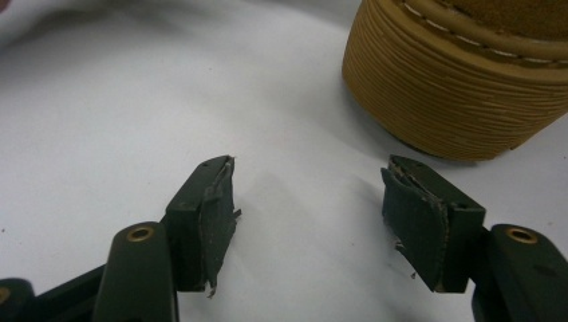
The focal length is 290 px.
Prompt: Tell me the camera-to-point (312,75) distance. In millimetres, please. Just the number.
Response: 145

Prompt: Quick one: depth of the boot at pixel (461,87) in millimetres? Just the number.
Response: 89

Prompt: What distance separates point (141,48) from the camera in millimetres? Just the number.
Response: 158

